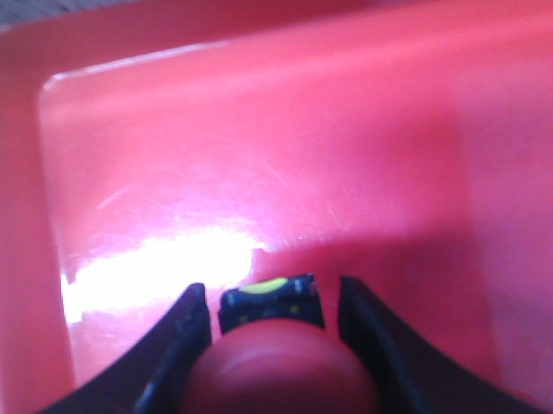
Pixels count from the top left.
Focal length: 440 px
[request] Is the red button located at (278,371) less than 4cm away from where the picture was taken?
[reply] No.
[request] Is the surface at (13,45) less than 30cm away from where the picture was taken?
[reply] Yes.
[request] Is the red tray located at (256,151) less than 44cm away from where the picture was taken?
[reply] Yes.
